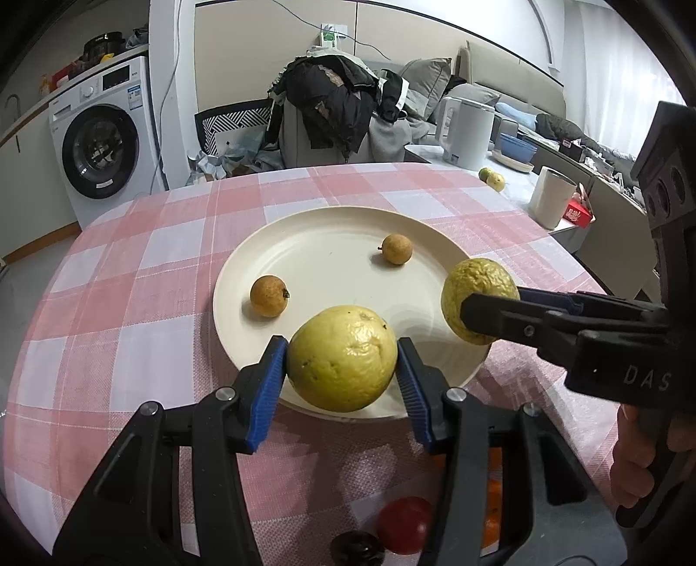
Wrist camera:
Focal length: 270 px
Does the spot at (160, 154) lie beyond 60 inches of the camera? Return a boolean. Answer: False
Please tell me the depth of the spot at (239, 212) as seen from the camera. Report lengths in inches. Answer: 11.6 inches.
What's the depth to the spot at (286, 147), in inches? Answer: 50.3 inches.
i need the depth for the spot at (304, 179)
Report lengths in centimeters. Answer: 36.9 centimeters.
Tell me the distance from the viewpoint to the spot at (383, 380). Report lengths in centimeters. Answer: 9.9 centimeters.
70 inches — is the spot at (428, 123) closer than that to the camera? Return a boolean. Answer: True
